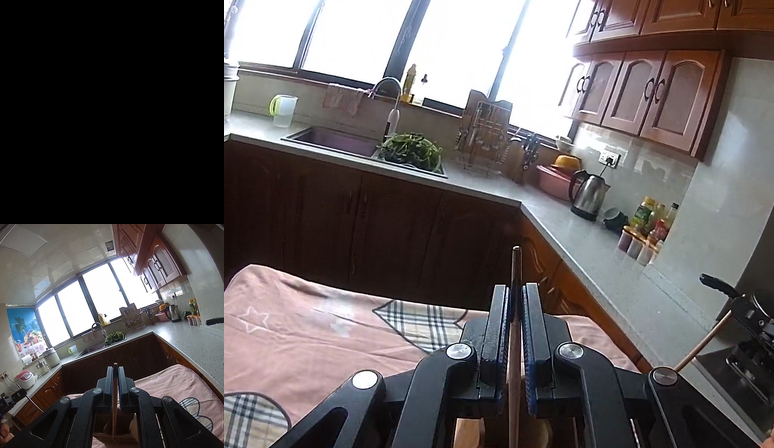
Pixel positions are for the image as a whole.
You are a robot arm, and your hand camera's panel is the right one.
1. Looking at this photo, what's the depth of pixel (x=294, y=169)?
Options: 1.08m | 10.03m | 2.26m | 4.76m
1.08m
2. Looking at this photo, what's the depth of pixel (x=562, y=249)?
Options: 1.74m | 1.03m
1.03m
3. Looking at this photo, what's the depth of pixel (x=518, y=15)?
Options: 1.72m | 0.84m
1.72m
